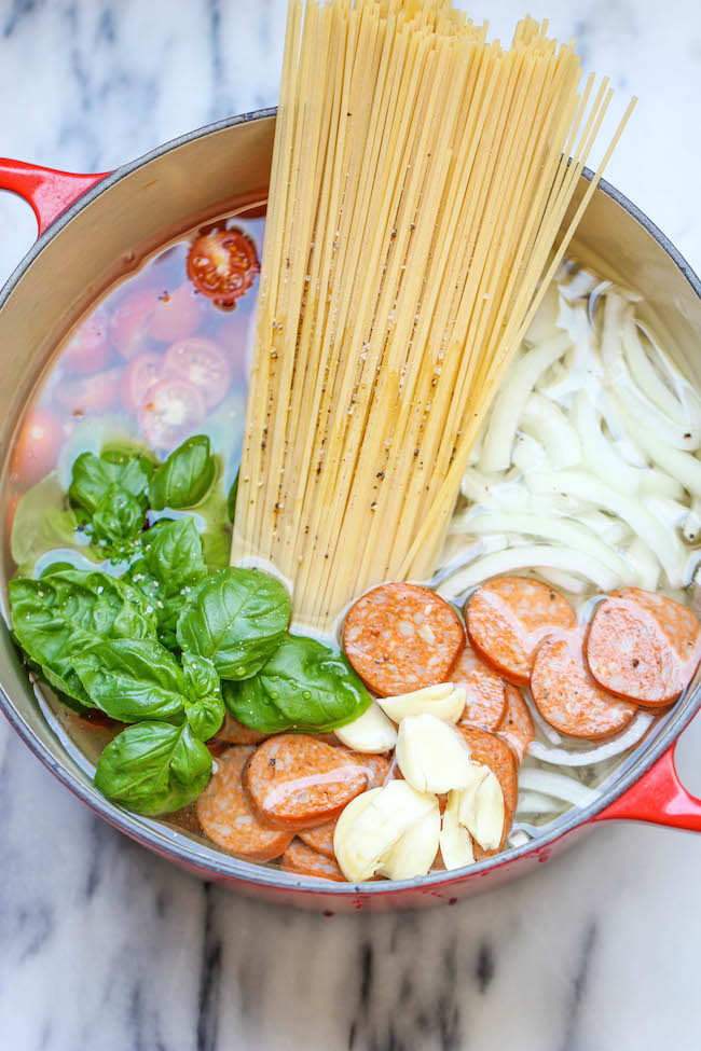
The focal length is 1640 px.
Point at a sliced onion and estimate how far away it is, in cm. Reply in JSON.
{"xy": [528, 563], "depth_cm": 59.4}
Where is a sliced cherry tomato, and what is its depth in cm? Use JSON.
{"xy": [37, 446], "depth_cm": 61.3}
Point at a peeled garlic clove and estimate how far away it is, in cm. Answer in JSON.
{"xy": [376, 827], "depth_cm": 53.9}
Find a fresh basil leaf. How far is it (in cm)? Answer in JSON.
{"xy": [74, 620], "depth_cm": 55.4}
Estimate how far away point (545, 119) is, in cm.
54.7
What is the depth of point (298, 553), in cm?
58.6
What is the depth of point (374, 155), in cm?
55.0
